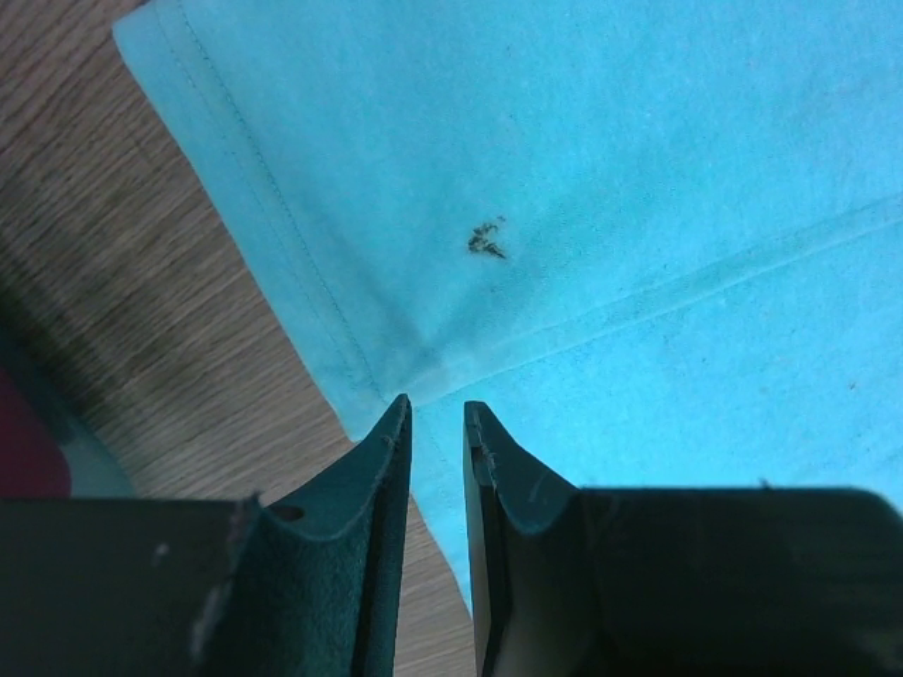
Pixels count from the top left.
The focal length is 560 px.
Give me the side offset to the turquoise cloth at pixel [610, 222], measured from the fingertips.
47 millimetres right.
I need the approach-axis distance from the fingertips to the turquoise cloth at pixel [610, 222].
Approximately 40 millimetres.
